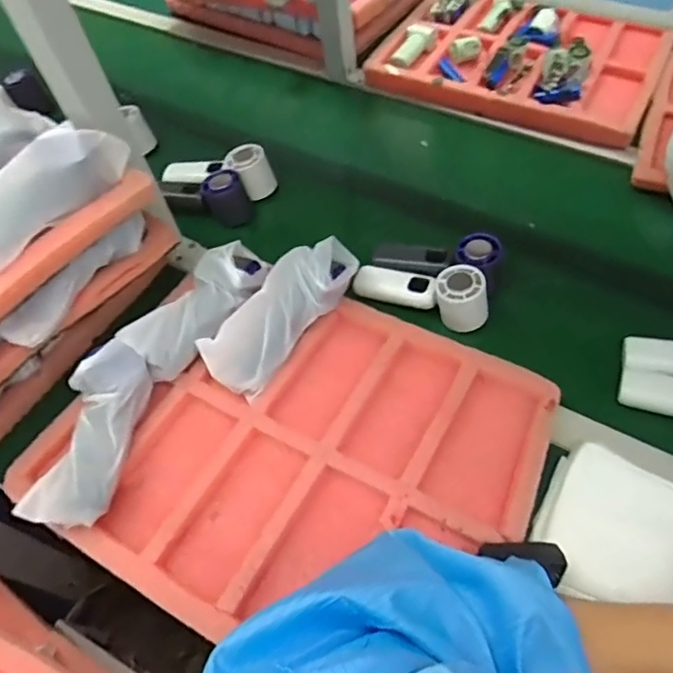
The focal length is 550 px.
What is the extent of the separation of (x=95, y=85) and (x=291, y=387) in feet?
1.145

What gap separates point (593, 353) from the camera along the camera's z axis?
23.22 inches

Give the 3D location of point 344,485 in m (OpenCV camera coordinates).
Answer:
(0.009, 0.135, 0.504)

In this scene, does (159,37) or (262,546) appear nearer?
(262,546)

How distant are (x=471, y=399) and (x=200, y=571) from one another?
0.955 ft

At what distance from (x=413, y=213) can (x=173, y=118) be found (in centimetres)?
42.6

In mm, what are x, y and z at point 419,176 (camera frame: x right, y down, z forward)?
(137, -263, 886)

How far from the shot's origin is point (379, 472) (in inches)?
19.63

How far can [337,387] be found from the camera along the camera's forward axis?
56.1cm

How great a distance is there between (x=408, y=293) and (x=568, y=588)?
1.078 ft

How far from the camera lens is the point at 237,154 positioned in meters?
0.743

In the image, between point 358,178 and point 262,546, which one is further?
point 358,178

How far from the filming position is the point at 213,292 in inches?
23.35

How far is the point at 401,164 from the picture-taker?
35.49 inches

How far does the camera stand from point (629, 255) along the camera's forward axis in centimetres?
71.7

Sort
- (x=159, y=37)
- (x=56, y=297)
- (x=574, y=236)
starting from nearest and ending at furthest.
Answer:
(x=56, y=297) < (x=574, y=236) < (x=159, y=37)

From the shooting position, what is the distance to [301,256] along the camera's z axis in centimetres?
57.8

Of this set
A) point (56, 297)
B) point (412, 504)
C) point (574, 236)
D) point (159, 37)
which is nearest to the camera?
point (412, 504)

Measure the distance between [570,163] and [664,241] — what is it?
0.536 ft

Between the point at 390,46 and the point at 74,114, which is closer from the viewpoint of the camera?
the point at 74,114

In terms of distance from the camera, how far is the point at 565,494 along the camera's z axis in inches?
18.90

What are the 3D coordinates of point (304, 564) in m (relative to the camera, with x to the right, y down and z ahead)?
(-0.027, 0.196, 0.485)
